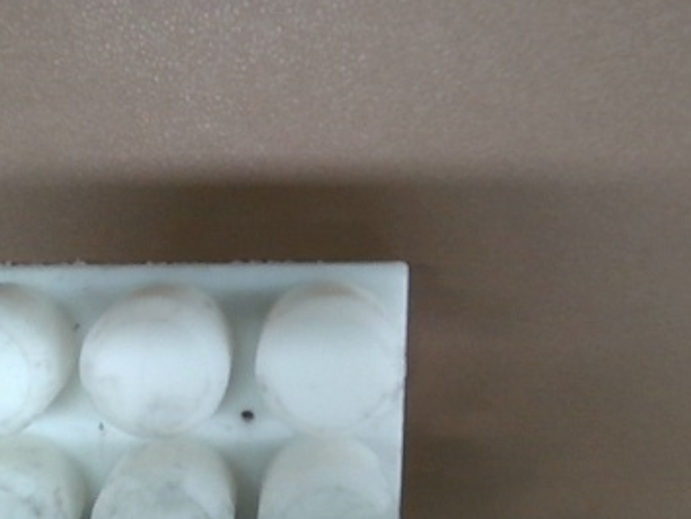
The range from the camera to the point at (394,140) is 155 mm.
distance from the point at (47,230) to the point at (91,141) is roughly 20 mm
In the real scene, the point at (490,328) and the point at (367,147) are separated by 46 mm, point to point.
The estimated distance from the point at (374,212) to the point at (660,343) is 67 mm.
From the lens, the point at (490,328) is about 163 mm away.
